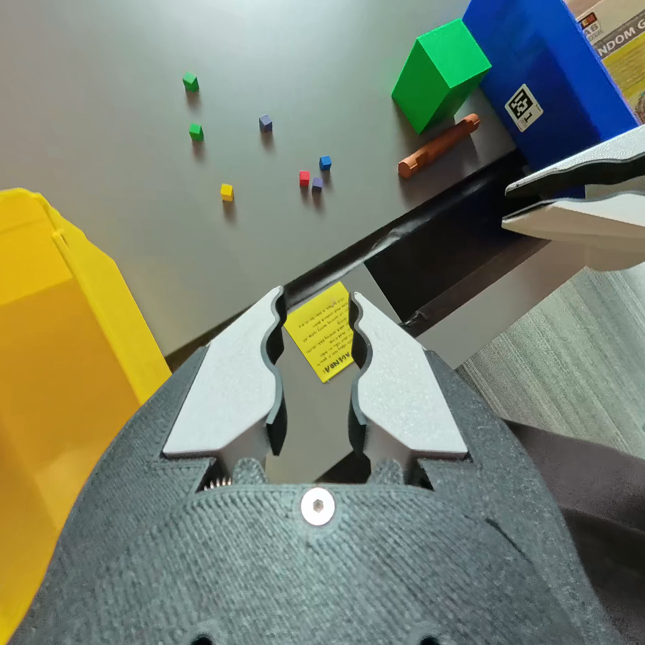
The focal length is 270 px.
Operator: How much depth separates the surface at (69, 481) from the surface at (491, 98)?
Robot: About 0.119 meters
Operator: What distance separates the surface at (637, 311) from the camera?
Robot: About 1.310 meters
Operator: For this image, determine the depth of the surface at (636, 337).
Robot: About 1.292 meters
Operator: Hey, which is nearer the camera, the surface at (604, 352) or the surface at (409, 195)?
Robot: The surface at (409, 195)
Operator: is the camera less than 0.7 meters away from the surface at (295, 375)
Yes or no?
Robot: Yes
Operator: Between the surface at (636, 337) and the surface at (491, 98), how far is it?
Robot: About 1.633 meters
